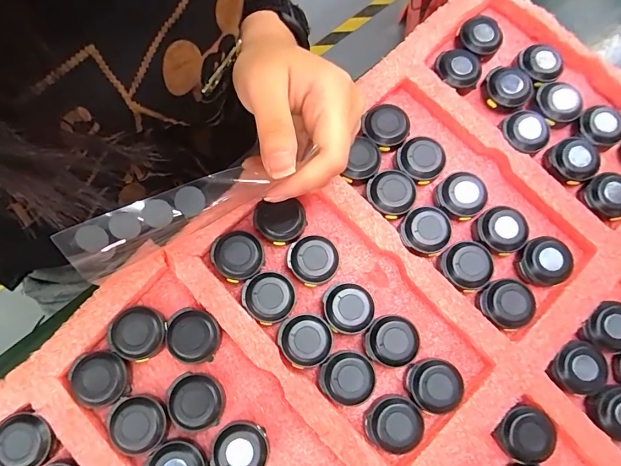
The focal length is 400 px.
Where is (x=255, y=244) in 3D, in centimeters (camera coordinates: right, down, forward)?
(-3.3, 0.7, 23.0)

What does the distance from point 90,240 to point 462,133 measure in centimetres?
23.0

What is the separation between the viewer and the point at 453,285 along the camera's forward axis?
235 millimetres

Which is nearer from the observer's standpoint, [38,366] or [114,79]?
[114,79]

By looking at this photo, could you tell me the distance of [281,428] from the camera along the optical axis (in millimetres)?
212

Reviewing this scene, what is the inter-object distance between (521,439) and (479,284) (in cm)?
8.5

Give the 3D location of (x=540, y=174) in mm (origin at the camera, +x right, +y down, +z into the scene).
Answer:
(145, -36, 264)

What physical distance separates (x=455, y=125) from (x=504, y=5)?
0.352 feet

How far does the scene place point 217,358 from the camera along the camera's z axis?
21.9 centimetres

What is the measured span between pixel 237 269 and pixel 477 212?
14.9 cm

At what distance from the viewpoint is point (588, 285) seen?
24.2 cm

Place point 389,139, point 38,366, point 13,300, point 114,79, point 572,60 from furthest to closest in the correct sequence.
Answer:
point 13,300, point 572,60, point 389,139, point 38,366, point 114,79

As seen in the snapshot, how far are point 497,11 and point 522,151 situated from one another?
0.375 feet

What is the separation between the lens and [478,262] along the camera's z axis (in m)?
0.24

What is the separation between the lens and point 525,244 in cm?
24.8

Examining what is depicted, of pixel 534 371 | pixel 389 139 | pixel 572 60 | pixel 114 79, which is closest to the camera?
pixel 114 79

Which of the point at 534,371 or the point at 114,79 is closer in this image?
the point at 114,79

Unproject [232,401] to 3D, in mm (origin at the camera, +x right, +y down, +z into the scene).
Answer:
(-44, 94, 214)

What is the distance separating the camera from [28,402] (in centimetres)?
19.4

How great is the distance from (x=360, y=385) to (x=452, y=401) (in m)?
0.05

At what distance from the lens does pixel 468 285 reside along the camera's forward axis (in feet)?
0.78

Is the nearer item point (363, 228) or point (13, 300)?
point (363, 228)

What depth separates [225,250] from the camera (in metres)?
0.23
